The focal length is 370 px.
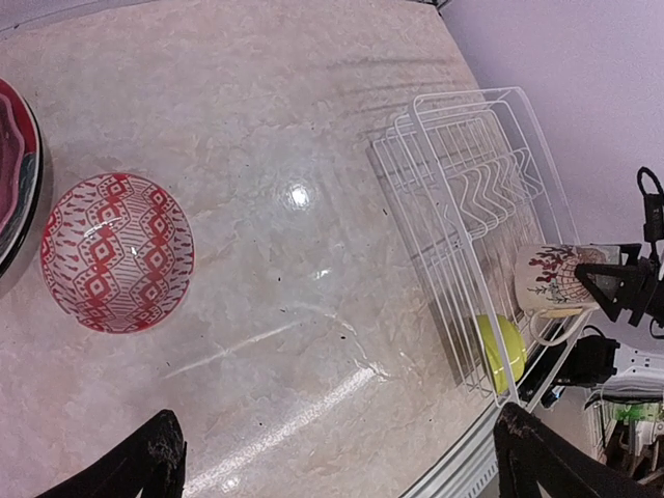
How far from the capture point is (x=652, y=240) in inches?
11.94

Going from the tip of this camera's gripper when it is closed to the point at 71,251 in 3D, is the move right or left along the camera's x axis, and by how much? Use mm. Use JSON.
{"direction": "left", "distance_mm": 207}

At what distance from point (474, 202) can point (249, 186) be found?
0.367 meters

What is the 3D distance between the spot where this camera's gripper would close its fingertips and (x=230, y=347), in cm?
26.4

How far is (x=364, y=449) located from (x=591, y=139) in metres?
0.663

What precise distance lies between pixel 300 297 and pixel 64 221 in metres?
0.240

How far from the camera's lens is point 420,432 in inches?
17.10

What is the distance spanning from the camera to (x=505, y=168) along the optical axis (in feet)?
2.083

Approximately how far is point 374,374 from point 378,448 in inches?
3.81

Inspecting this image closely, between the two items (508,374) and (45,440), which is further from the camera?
(508,374)

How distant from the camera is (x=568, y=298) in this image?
16.30 inches

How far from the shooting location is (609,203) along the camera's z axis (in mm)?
576

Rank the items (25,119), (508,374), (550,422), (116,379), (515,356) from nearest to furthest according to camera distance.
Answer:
(25,119) < (116,379) < (508,374) < (515,356) < (550,422)

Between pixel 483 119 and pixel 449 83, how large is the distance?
3.92 inches

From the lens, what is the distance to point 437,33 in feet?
2.002

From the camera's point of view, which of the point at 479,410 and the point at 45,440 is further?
the point at 479,410

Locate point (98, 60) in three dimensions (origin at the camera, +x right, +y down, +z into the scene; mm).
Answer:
(-251, -202, 299)

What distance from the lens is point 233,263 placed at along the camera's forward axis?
1.150 feet

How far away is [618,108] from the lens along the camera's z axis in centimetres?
49.2

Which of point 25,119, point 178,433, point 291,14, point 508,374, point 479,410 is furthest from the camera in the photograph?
point 479,410

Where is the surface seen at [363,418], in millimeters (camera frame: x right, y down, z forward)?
(35, 196, 396)

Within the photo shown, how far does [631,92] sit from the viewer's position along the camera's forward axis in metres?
0.461

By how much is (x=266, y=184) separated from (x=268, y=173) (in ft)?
0.040

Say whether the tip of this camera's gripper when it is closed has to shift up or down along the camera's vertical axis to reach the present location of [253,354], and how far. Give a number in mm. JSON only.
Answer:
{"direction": "down", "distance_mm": 52}

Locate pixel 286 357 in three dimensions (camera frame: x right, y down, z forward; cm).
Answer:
(-4.7, 11.0, 36.2)

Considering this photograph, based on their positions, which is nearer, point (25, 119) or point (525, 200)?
point (25, 119)

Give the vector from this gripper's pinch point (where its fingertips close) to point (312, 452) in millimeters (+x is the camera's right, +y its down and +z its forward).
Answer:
(-23, 170, 262)
